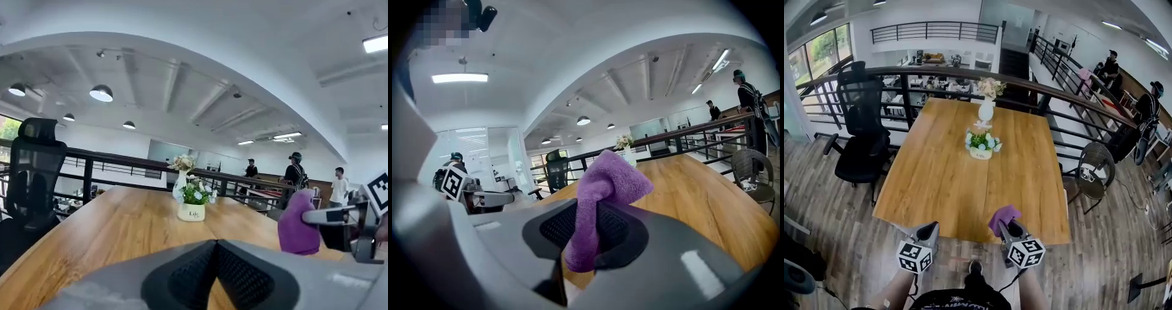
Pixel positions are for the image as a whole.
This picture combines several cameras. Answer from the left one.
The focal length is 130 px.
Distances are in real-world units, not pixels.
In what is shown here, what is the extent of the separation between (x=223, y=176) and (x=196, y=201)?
80.4 cm

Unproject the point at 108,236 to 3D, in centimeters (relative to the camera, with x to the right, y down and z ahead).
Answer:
(-26.7, 23.4, 31.6)

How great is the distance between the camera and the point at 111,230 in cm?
35.1

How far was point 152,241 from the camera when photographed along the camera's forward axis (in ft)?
1.119

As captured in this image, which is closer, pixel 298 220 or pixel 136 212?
pixel 298 220

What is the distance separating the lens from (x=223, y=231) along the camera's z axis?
18.32 inches

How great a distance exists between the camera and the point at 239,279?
0.058 metres

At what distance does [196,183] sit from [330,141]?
334.8 centimetres

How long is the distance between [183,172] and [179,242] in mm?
545

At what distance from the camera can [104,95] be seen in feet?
7.970

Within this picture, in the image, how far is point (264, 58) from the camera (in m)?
1.546

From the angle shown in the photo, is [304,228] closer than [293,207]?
Yes

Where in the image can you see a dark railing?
(89,178)

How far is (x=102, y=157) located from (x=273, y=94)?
2039 millimetres

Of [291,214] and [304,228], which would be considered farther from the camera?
[291,214]

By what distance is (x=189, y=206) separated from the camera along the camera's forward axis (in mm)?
527

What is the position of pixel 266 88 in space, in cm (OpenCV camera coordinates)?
(89.1, -89.0, 145.5)

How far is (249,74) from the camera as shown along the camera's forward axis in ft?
4.565
